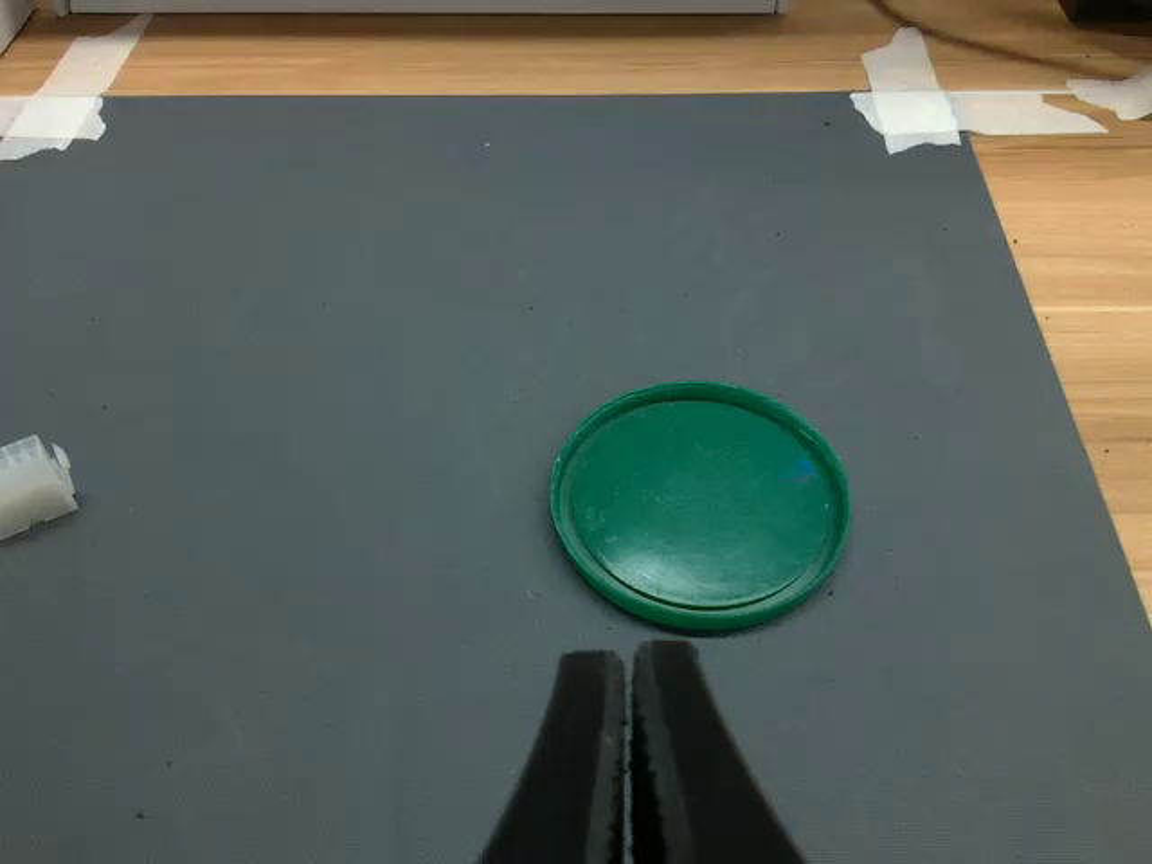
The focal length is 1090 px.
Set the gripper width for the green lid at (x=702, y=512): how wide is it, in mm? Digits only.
84
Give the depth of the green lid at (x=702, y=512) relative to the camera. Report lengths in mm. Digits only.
312
